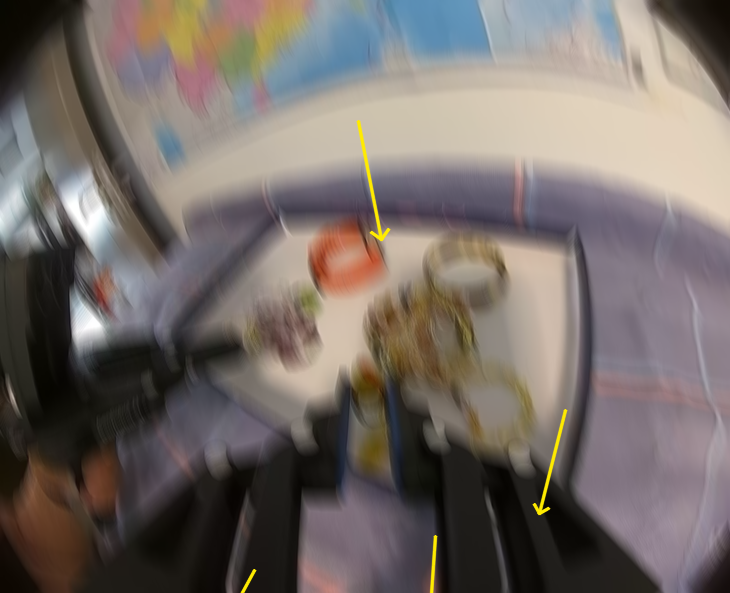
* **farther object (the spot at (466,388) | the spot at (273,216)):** spot at (273,216)
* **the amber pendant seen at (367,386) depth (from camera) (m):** 0.13
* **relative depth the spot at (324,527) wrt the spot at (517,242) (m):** -0.07
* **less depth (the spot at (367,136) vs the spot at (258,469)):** spot at (258,469)
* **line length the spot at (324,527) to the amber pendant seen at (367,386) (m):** 0.08
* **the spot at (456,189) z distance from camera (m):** 0.25
